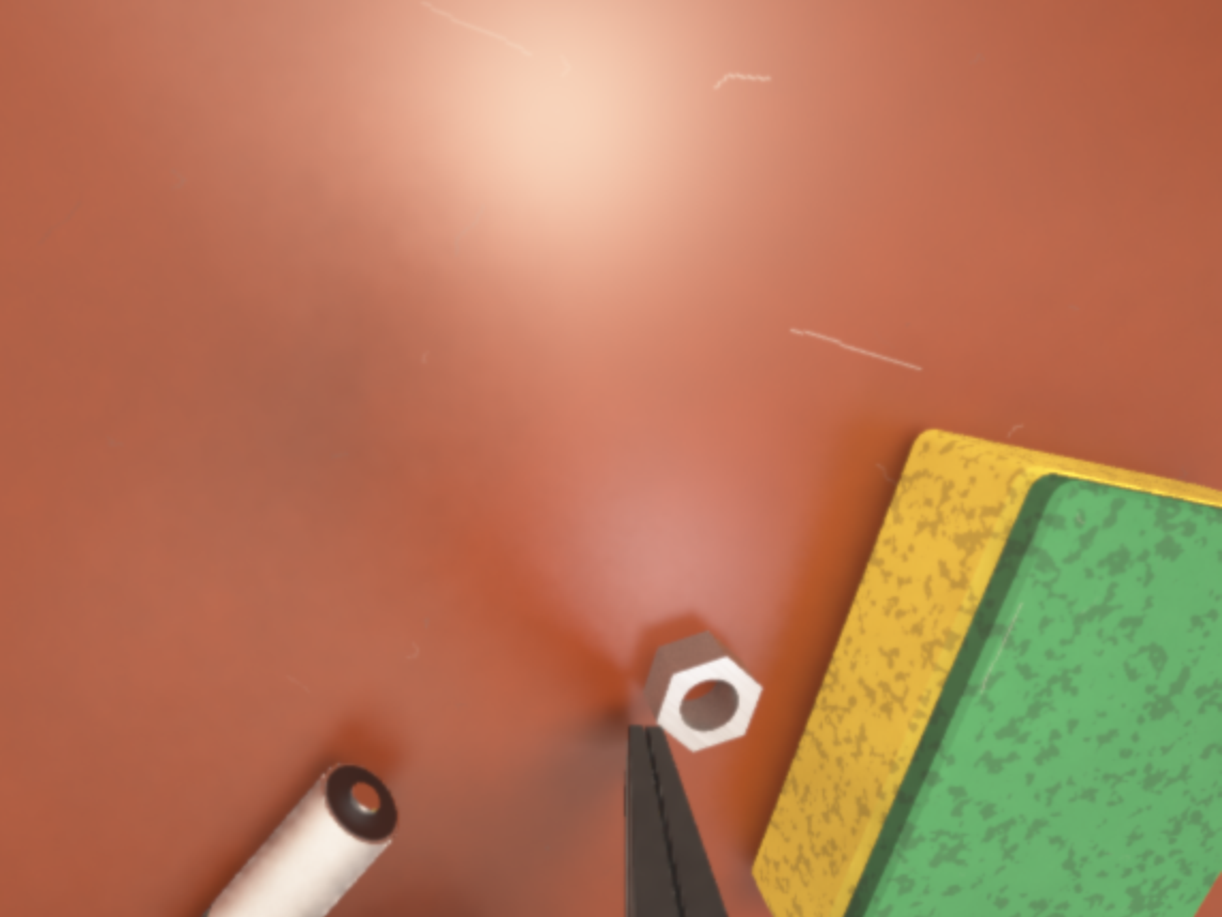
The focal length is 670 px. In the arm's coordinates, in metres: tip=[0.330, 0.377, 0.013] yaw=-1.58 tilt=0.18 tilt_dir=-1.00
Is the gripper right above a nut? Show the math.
Nut: pixel (710, 708)
Spot straight below the gripper: (631, 725)
Error right in the image ≈ 0.016 m
Error up in the image ≈ 0.006 m
Image right, in the arm's axes = (cos(yaw), sin(yaw)) = (cos(-1.58), sin(-1.58)) = (-0.009, -1.000)
Image up, in the arm's axes = (-sin(yaw), cos(yaw)) = (1.000, -0.009)
Move = error right × image right + error up × image up = 0.016 × (-0.009, -1.000) + 0.006 × (1.000, -0.009) = (0.006, -0.016) m
Target = tip + move = (0.330, 0.377) + (0.006, -0.016) = (0.336, 0.361) m
Distance to move = √(0.006² + (-0.016)²) = 0.017 m
Lined up (within 0.02 m)? 0.017 < 0.02, so yes
